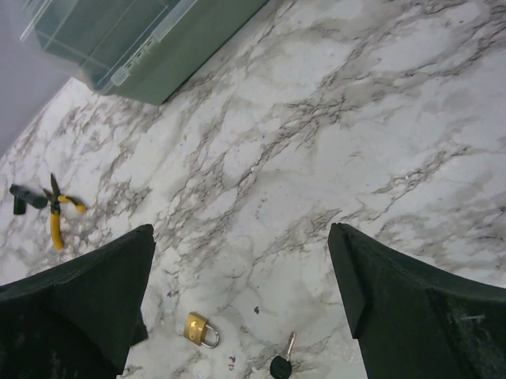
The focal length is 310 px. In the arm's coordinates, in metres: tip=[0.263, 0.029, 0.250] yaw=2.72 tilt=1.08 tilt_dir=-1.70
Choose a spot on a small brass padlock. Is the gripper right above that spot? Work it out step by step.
Small brass padlock: pixel (195, 328)
Spot straight below the gripper: (351, 231)
Error right in the image: about -0.219 m
Error up in the image: about -0.131 m
Image right, in the arm's axes = (cos(yaw), sin(yaw)) = (cos(2.72), sin(2.72)) = (-0.912, 0.409)
Image up, in the arm's axes = (-sin(yaw), cos(yaw)) = (-0.409, -0.912)
Move = error right * image right + error up * image up = -0.219 * (-0.912, 0.409) + (-0.131) * (-0.409, -0.912) = (0.253, 0.030) m
New position = tip + move = (0.263, 0.029) + (0.253, 0.030) = (0.516, 0.059) m
Length of the move = sqrt(0.253^2 + 0.030^2) = 0.255 m
Lined up (within 0.02 m)? 0.255 >= 0.02, so no
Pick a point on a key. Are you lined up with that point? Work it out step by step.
Key: pixel (280, 365)
Spot straight below the gripper: (351, 231)
Error right in the image: about -0.095 m
Error up in the image: about -0.163 m
Image right, in the arm's axes = (cos(yaw), sin(yaw)) = (cos(2.72), sin(2.72)) = (-0.912, 0.409)
Image up, in the arm's axes = (-sin(yaw), cos(yaw)) = (-0.409, -0.912)
Move = error right * image right + error up * image up = -0.095 * (-0.912, 0.409) + (-0.163) * (-0.409, -0.912) = (0.153, 0.110) m
New position = tip + move = (0.263, 0.029) + (0.153, 0.110) = (0.416, 0.139) m
Length of the move = sqrt(0.153^2 + 0.110^2) = 0.188 m
Lined up (within 0.02 m)? 0.188 >= 0.02, so no
